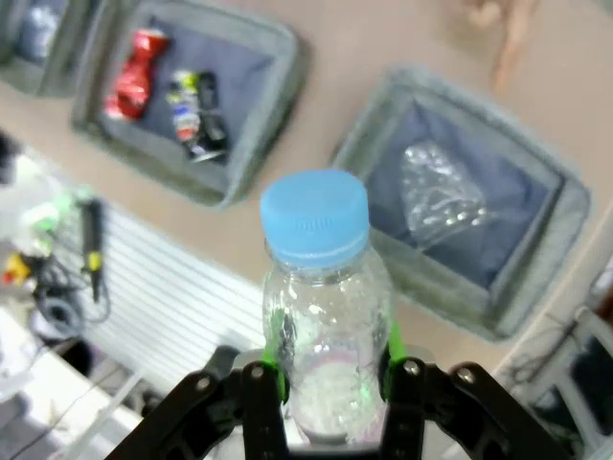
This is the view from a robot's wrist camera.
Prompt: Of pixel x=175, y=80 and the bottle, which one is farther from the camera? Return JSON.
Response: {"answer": "pixel x=175, y=80"}

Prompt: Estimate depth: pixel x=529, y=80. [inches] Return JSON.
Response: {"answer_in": 13.2}

